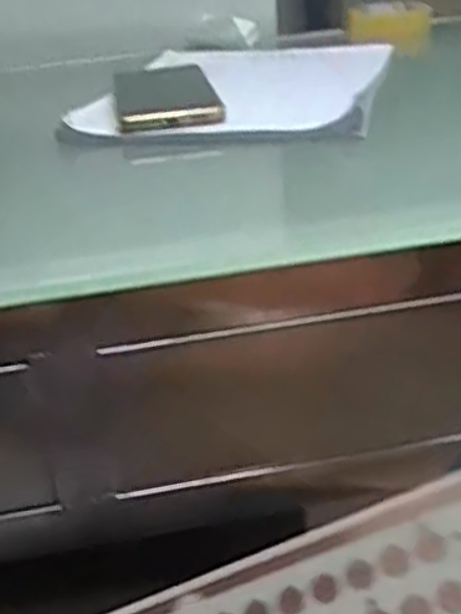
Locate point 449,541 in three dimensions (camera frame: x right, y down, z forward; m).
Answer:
(0.067, 0.072, 0.263)

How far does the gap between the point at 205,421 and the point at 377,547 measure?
39.6cm

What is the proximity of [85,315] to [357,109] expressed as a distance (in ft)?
0.711

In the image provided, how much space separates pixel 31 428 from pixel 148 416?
119mm

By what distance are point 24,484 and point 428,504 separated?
0.328m

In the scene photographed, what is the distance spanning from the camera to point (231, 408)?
26.36 inches

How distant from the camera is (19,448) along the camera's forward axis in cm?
52.0

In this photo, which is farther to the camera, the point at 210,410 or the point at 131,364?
the point at 210,410

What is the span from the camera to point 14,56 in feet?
3.062

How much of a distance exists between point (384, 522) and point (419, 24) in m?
0.769

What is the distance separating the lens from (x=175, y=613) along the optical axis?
0.278 m

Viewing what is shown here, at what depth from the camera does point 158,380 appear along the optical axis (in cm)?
61.7

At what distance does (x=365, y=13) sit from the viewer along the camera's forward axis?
952 millimetres

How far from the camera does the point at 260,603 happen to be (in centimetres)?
27.2

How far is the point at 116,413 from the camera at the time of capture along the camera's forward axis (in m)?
0.596

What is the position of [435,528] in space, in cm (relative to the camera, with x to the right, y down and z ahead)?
(6.3, 6.9, 26.7)

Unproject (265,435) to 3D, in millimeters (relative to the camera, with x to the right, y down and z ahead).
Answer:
(28, 104, 693)

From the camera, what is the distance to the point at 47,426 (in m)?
0.531

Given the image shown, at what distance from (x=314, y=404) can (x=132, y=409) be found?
0.170 metres
